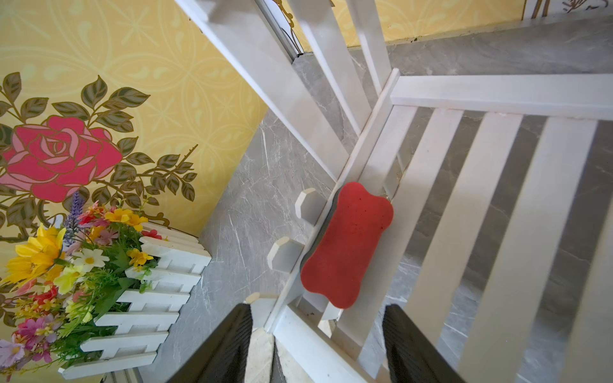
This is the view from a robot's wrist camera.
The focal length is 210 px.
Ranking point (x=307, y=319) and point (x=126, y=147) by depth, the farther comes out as point (x=126, y=147).
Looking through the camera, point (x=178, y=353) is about 15 in away.
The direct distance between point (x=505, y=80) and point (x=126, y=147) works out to 20 in.
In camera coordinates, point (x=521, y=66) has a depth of 11 in.
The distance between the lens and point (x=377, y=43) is 6 in.
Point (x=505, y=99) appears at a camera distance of 5 in.
